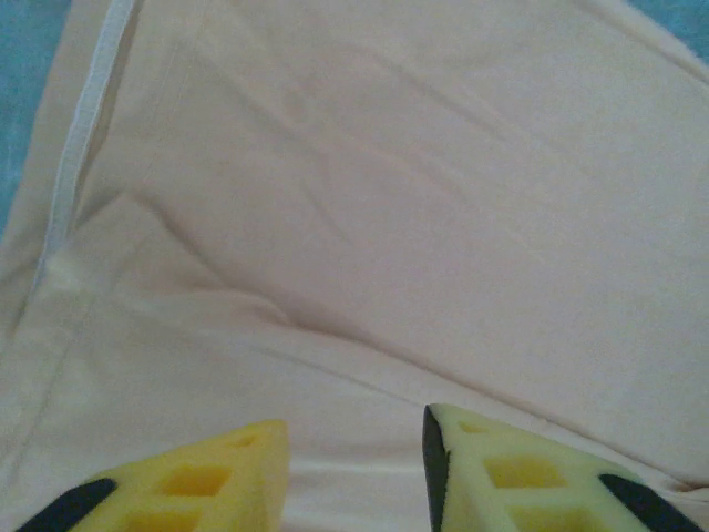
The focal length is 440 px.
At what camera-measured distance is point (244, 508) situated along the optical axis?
62mm

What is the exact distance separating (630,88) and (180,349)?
234 mm

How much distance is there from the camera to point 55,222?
14.4 cm

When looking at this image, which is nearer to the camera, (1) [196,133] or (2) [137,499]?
(2) [137,499]

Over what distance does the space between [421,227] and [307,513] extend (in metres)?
0.132

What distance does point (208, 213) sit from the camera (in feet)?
0.519

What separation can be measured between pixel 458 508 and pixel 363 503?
147 mm

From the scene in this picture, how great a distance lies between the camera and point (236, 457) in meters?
0.072

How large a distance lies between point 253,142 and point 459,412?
0.119 meters

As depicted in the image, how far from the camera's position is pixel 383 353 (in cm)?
18.8

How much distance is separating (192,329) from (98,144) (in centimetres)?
7.1

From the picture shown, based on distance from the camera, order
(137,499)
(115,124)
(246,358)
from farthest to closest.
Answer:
(246,358)
(115,124)
(137,499)

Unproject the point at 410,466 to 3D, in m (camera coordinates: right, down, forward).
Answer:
(0.028, 0.089, 0.195)

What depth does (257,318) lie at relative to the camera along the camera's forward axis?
0.555ft

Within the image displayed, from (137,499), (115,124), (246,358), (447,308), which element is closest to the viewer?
(137,499)

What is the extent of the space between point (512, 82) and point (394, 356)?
129mm

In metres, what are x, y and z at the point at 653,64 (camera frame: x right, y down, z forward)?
(0.147, -0.098, 0.208)

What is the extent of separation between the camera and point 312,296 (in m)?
0.174

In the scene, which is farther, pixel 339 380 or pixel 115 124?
pixel 339 380

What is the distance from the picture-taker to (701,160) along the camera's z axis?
0.227 meters

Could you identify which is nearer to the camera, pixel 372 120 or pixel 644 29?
pixel 372 120

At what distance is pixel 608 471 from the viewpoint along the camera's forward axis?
0.205ft

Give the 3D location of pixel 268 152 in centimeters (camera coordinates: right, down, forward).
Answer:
(-3.0, -4.2, 16.1)
